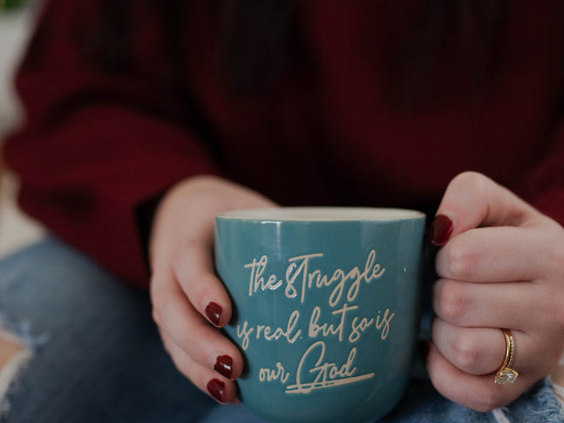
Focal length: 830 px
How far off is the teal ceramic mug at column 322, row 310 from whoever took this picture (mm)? 337 mm
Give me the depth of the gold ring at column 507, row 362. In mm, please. 351 mm
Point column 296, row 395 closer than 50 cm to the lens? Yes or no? yes
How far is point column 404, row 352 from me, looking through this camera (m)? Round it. 0.36 m
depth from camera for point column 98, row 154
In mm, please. 523 mm
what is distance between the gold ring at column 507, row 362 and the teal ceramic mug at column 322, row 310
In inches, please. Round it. 3 in
